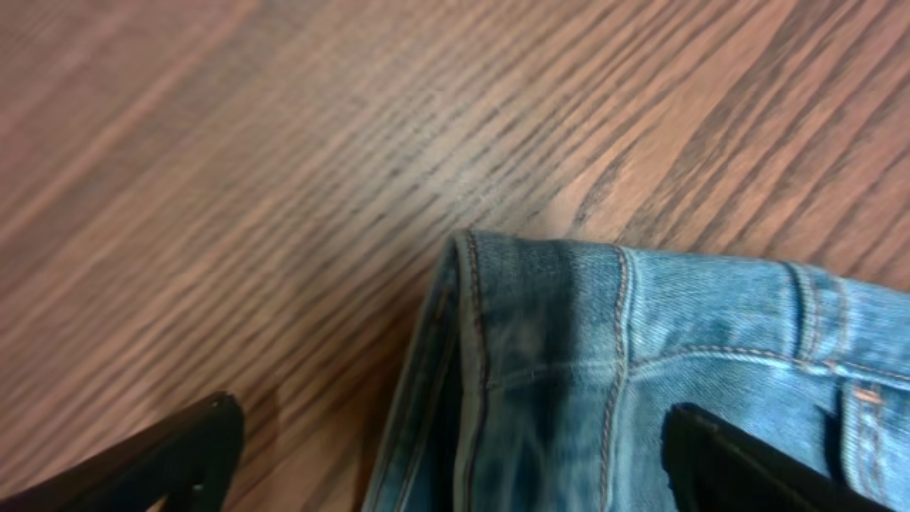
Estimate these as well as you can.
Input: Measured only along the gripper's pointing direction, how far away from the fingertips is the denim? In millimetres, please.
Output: 20
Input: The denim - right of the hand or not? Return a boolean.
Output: True
